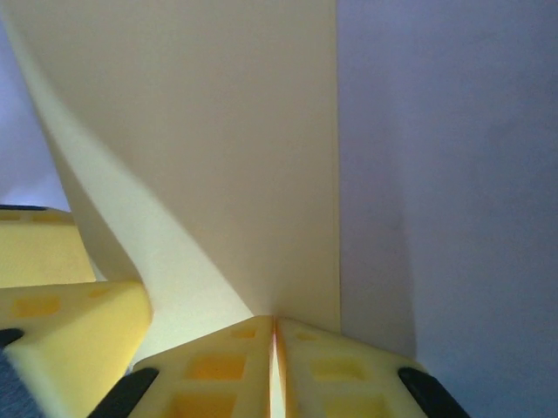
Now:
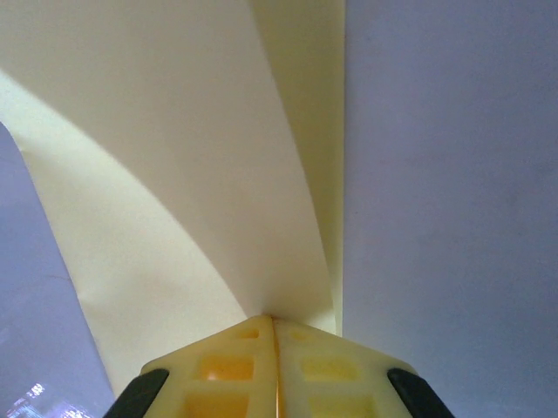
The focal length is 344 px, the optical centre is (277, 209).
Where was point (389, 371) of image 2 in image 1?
on the gripper
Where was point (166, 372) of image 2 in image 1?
on the gripper
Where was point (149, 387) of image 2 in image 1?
on the gripper
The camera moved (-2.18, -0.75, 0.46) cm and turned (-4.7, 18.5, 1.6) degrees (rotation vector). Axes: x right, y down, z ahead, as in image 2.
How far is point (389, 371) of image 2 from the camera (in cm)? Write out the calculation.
Same point in image 1: it moves with the camera, so can't triangulate
Depth by eye ≈ 6.3 cm
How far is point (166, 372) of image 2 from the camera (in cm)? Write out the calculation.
Same point in image 1: it moves with the camera, so can't triangulate
Depth by eye ≈ 6.3 cm
